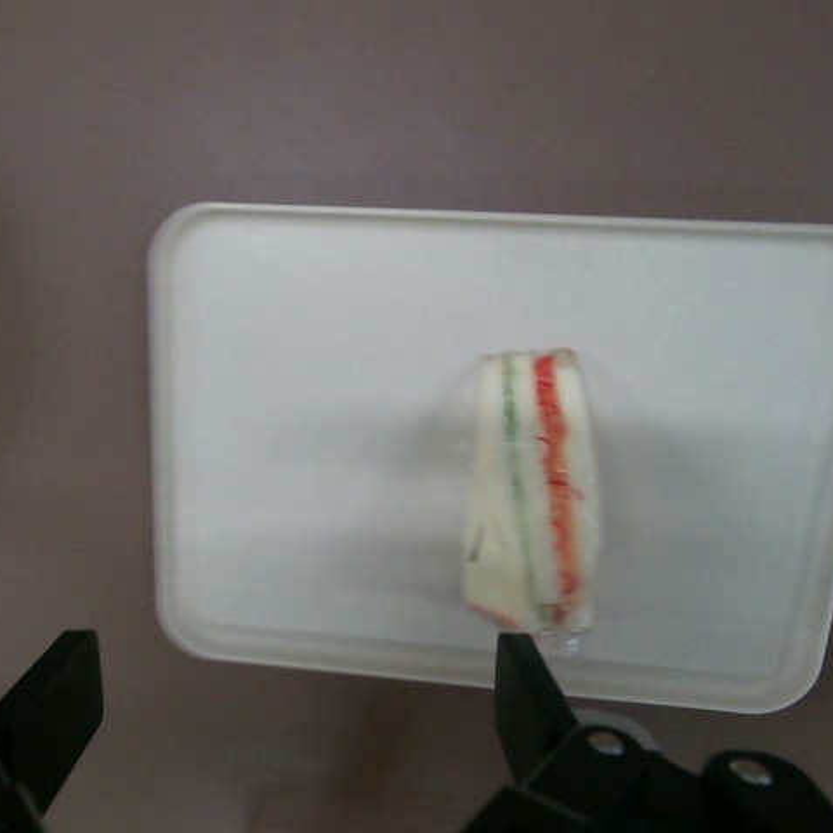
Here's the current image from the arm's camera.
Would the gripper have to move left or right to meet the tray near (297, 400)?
Left.
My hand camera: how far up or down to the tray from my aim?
Up by 3.0 centimetres.
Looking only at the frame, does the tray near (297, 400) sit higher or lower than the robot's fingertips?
Higher.
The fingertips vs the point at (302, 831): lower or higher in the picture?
Higher.
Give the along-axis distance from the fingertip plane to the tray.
Roughly 22.6 centimetres.
